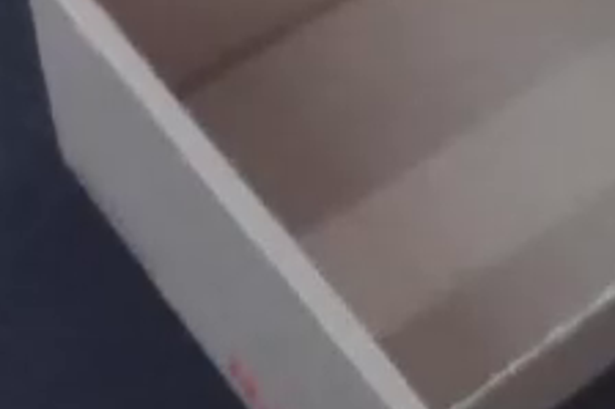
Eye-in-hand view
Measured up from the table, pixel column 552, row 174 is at 0 mm.
